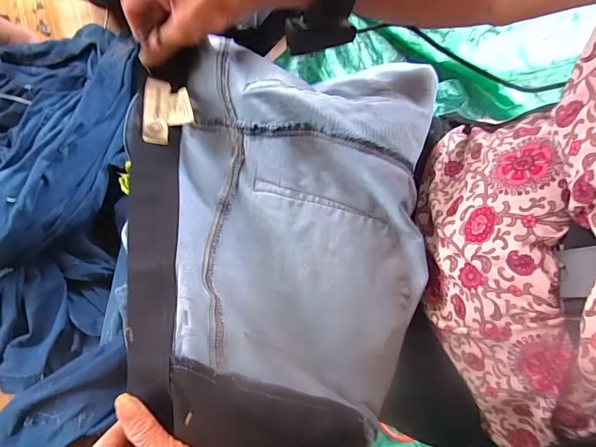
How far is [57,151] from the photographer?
0.608 meters

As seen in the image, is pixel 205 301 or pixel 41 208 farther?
pixel 41 208

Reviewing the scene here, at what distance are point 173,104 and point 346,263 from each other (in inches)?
8.73

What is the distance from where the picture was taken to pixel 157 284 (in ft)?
1.035

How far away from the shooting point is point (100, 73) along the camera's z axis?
27.09 inches

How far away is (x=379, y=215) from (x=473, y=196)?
84 mm

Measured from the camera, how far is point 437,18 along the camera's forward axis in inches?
15.18

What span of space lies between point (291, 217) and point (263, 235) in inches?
1.27

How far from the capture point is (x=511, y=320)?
1.016ft

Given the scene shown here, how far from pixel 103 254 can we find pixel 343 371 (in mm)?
587

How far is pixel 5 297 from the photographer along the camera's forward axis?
671 millimetres

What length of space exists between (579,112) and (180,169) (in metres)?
0.322

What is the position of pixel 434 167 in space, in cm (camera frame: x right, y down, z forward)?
(14.3, -5.8, 41.8)

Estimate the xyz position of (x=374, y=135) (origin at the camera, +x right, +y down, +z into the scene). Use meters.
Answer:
(0.067, -0.078, 0.353)

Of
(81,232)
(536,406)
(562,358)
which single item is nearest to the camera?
(562,358)

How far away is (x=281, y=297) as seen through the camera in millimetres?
352

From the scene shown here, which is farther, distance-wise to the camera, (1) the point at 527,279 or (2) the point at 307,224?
(2) the point at 307,224

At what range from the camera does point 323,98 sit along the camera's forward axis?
1.173 feet

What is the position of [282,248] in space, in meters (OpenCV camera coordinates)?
(-0.016, 0.025, 0.358)

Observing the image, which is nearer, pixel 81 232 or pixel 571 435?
pixel 571 435

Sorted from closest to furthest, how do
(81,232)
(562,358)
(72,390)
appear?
(562,358), (72,390), (81,232)

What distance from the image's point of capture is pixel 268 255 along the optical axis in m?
0.360

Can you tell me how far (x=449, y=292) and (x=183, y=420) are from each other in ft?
0.840
